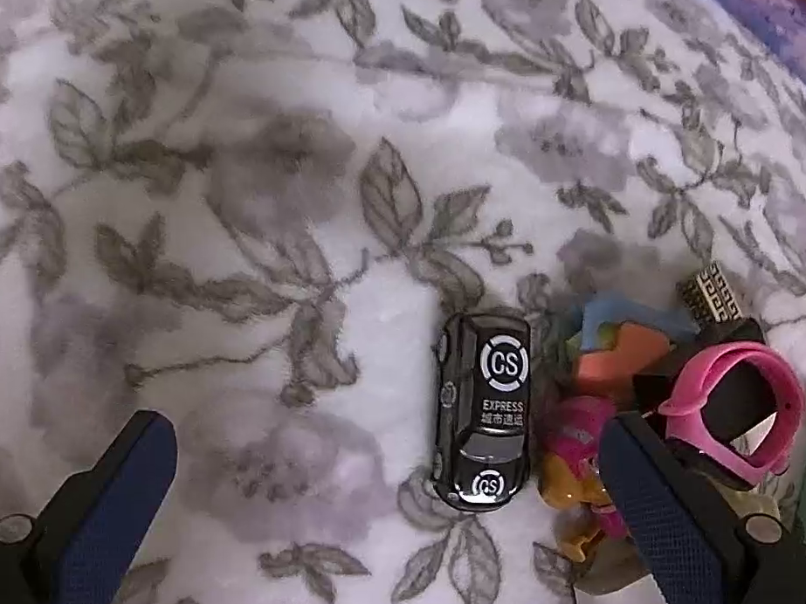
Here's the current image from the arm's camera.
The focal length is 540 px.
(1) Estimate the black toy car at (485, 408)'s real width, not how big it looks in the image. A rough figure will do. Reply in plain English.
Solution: The real width of the black toy car at (485, 408) is roughly 3 centimeters.
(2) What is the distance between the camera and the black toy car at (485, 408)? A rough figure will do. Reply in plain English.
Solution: The black toy car at (485, 408) lies at roughly 17 centimeters from the camera.
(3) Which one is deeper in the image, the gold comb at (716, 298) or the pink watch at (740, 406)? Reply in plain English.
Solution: Given the pink watch at (740, 406) and the gold comb at (716, 298), the farther one from the lens is the gold comb.
